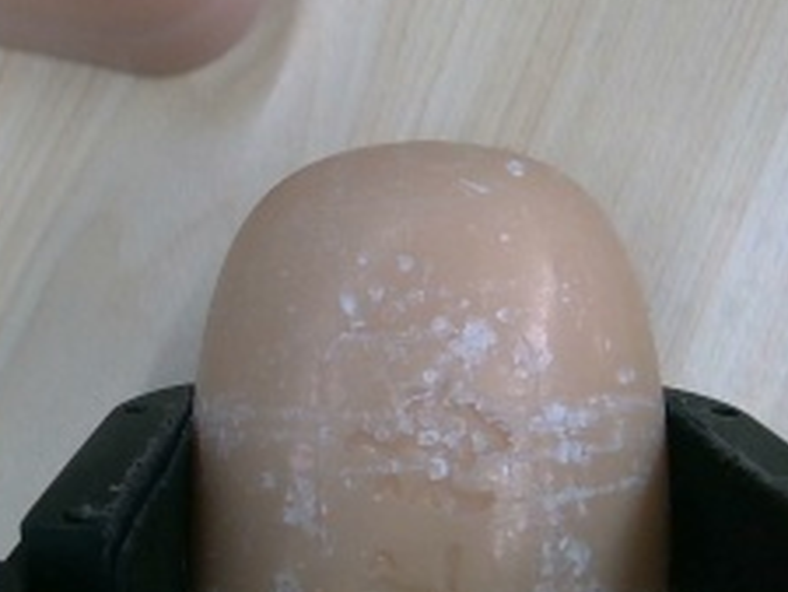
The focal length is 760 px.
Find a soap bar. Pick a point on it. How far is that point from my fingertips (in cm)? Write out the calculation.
Where the fingertips would meet: pixel (418, 443), depth ≈ 11.4 cm
Soap bar: pixel (432, 471), depth ≈ 7.4 cm
Ahead = object depth - fingertip depth = 7.4 - 11.4 = -4.0 cm
Right of the fingertips ≈ -0.2 cm
Down from the fingertips ≈ 0.0 cm
Straight-line distance = √(ahead² + right² + down²) = √((-4.0)² + (-0.2)² + 0.0²) = 4.0 cm
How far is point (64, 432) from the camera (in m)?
0.14
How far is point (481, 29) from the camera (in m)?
0.14
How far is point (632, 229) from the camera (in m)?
0.14
